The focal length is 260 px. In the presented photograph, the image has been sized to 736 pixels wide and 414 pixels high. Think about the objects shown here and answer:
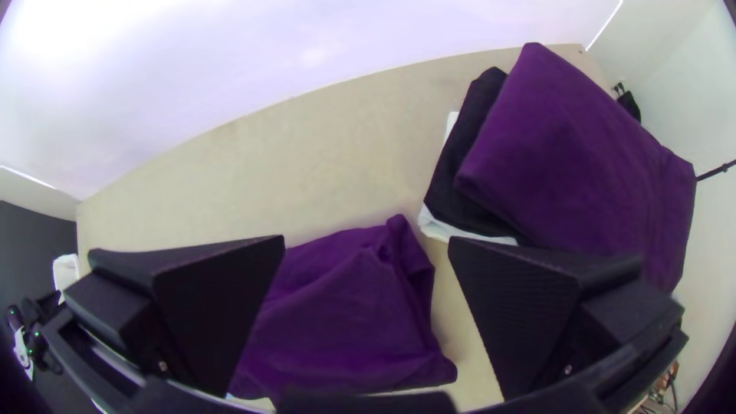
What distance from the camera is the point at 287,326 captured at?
8.48 inches

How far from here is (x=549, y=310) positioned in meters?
0.045

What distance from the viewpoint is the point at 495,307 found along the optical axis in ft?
0.225

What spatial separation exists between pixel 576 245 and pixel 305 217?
0.268 meters

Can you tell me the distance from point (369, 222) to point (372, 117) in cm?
12.5

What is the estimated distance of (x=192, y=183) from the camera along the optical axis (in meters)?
0.319

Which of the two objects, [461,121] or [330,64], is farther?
[330,64]

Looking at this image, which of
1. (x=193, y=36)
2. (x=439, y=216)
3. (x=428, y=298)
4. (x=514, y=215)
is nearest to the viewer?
(x=514, y=215)

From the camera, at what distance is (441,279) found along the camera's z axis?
25.9 centimetres

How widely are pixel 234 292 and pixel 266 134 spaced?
0.949ft

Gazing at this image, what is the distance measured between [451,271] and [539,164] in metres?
0.154

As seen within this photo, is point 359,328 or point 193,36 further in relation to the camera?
point 193,36

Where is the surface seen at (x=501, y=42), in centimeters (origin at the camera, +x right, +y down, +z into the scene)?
(28.6, -28.7, 46.2)

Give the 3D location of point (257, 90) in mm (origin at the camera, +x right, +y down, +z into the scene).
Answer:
(-214, -165, 456)

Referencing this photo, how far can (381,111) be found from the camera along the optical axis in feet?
1.035

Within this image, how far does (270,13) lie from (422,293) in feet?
1.342

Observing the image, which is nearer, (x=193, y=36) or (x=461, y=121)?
(x=461, y=121)

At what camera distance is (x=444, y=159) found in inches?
8.37

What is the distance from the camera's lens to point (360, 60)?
45.5cm

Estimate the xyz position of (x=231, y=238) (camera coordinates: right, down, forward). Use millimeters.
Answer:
(-174, 80, 294)

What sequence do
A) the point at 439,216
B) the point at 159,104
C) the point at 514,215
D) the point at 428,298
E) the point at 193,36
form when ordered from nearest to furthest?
the point at 514,215 < the point at 439,216 < the point at 428,298 < the point at 193,36 < the point at 159,104

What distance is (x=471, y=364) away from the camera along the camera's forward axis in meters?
0.227

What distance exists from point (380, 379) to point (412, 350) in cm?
4.2
